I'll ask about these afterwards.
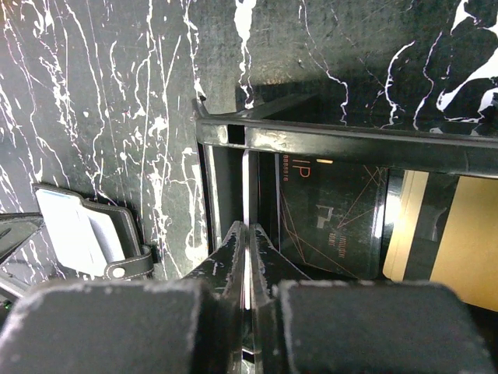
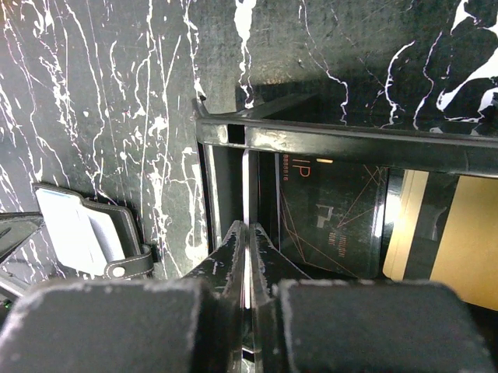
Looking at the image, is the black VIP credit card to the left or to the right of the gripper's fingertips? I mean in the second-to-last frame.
Right
